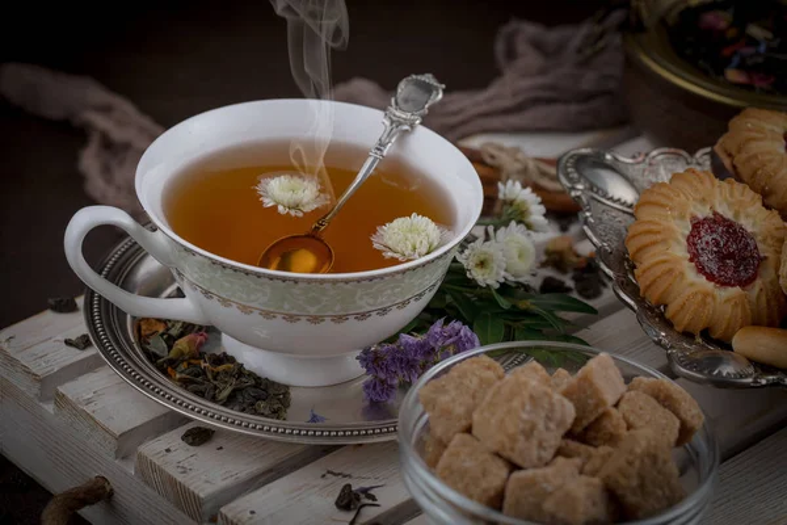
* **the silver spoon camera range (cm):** 48.9
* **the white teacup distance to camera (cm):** 43.0
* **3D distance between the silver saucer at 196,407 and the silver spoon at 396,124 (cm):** 11.2
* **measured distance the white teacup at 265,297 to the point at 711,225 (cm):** 14.4
